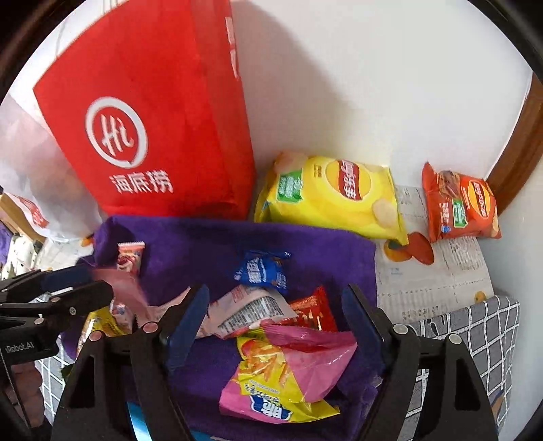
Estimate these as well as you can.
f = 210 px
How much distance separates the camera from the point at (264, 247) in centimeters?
It's about 22.0 cm away.

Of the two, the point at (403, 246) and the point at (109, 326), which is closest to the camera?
The point at (109, 326), I think.

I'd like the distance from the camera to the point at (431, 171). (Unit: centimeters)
I'd estimate 24.8 cm.

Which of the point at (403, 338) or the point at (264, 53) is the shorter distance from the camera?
The point at (403, 338) is in front.

